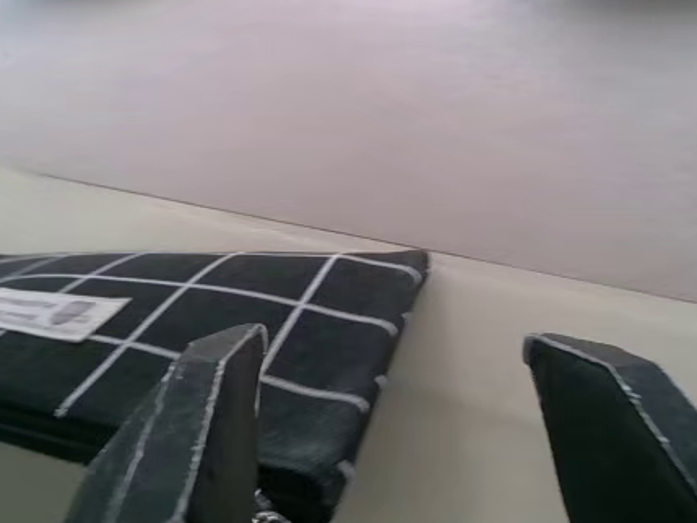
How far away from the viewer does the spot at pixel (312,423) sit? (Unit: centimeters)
Its depth is about 13.3cm.
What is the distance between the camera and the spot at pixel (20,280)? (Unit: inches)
It's about 8.6in away.
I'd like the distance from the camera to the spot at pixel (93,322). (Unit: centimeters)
Estimated at 18.1cm.
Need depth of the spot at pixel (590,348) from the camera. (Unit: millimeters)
Its depth is about 87mm.
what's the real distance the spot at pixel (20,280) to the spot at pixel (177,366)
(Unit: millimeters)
Around 169mm, point to point.
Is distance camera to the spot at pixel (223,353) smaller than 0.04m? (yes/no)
No.
